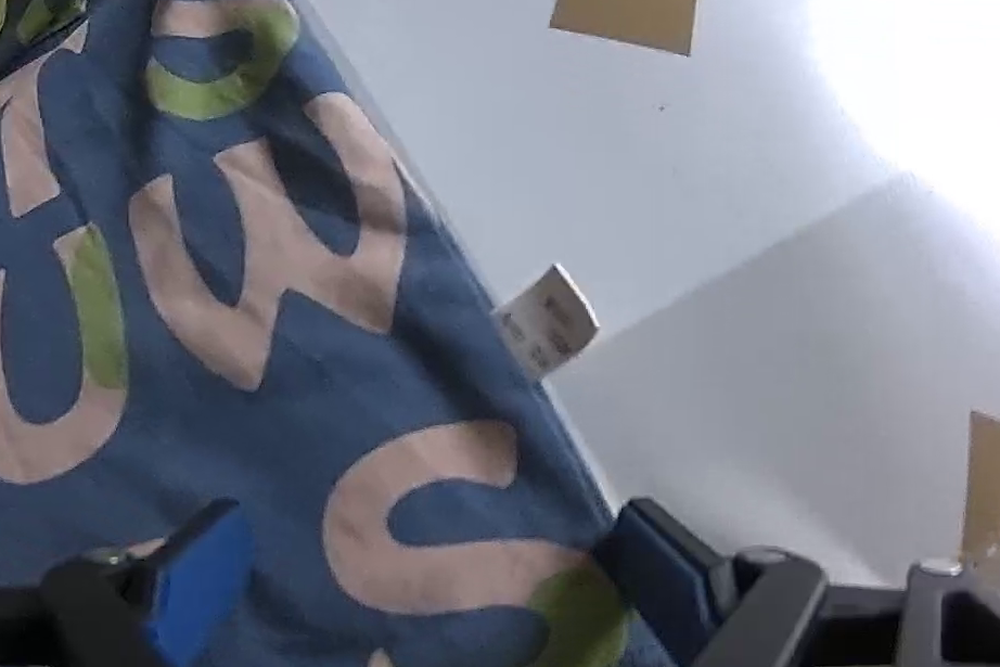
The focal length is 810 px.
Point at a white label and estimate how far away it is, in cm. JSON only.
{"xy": [548, 324], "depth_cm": 18.4}
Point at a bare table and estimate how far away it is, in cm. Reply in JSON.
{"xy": [740, 67], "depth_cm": 21.8}
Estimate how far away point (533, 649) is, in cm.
15.1
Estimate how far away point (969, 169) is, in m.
0.196
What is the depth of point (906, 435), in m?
0.165
